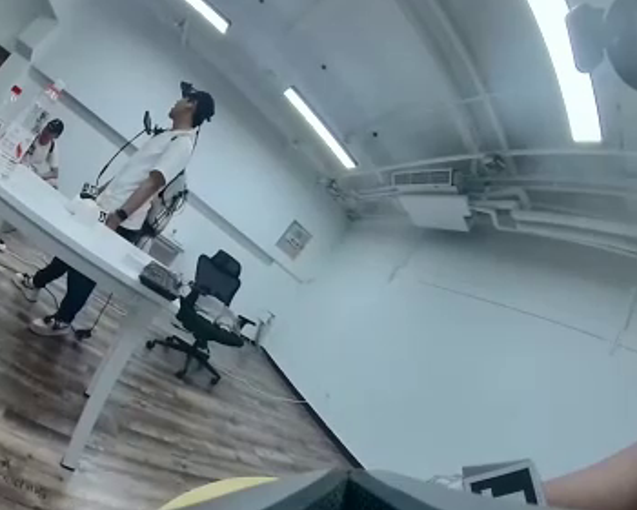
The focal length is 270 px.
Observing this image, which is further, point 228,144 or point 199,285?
point 228,144

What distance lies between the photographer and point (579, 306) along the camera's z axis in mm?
1879

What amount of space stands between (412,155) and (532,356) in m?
3.036

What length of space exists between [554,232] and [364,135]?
2.858 m

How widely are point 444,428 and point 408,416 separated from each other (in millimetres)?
423

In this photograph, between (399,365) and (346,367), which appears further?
(346,367)

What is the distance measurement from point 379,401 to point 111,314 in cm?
289.8

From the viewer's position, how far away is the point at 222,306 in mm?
2596

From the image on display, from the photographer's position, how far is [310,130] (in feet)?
14.801

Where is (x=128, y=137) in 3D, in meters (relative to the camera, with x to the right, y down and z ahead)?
(-2.846, -1.881, 3.823)

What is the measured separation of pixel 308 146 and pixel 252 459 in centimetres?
468.7

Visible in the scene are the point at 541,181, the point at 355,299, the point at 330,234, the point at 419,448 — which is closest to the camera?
the point at 419,448

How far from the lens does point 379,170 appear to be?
3.763 metres

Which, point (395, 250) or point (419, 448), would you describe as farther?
point (395, 250)

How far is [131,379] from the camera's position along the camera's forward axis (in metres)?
1.550

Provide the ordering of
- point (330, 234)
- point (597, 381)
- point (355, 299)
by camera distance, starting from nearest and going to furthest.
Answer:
point (597, 381) < point (355, 299) < point (330, 234)

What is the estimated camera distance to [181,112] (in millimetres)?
1711

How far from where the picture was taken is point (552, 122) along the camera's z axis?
211.6cm

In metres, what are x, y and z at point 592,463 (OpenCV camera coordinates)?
(2.028, 1.413, 1.040)

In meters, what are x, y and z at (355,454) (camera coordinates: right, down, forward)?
(0.372, 2.151, 2.443)

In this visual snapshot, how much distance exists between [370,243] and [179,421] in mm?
3978

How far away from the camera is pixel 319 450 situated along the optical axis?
7.416 feet

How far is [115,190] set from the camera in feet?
4.952
